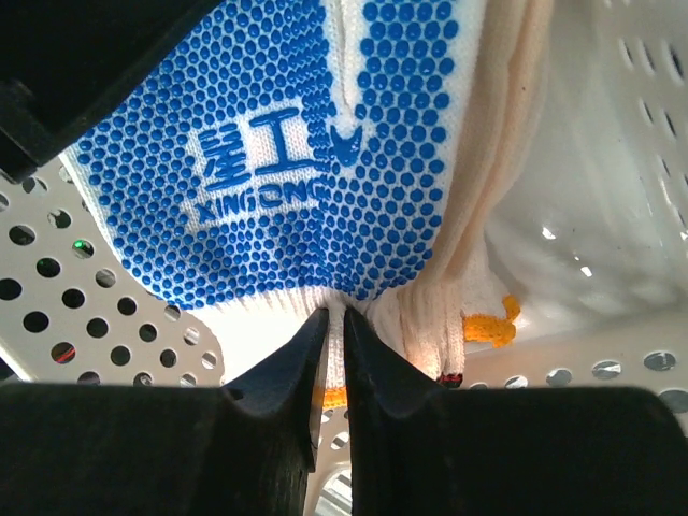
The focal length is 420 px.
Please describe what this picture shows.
The picture shows a dark gripper closing on a white knitted fabric item with a blue dotted coating, inside a pale perforated plastic container.
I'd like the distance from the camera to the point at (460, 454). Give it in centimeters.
3.0
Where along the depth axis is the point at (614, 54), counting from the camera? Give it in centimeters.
11.4
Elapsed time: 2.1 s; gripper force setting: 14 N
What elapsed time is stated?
The stated elapsed time is 2.1 s.
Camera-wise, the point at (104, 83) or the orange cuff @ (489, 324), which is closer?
point at (104, 83)
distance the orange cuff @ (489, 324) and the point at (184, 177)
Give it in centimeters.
11.4
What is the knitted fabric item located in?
The knitted fabric item is in a pale plastic basket with holes.
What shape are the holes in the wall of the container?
The holes are mostly round, with some appearing as ovals or narrow slots.
